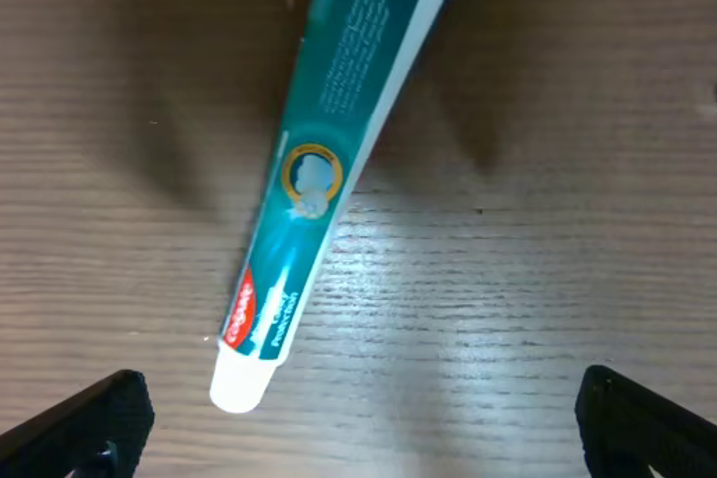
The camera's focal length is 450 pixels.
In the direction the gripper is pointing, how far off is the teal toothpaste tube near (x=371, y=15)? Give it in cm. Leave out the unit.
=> 4.2
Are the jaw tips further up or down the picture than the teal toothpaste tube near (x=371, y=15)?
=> down
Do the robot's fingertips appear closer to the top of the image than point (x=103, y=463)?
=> yes
